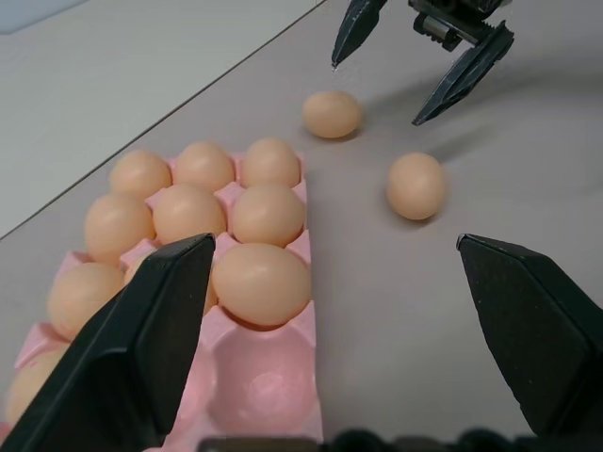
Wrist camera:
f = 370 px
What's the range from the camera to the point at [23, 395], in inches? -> 6in
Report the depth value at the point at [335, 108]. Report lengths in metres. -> 0.28m
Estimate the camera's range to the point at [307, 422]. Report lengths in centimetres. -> 14cm
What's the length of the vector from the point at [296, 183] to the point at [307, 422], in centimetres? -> 14cm
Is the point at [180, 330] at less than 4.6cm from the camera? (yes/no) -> No
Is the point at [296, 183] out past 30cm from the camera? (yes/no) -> No
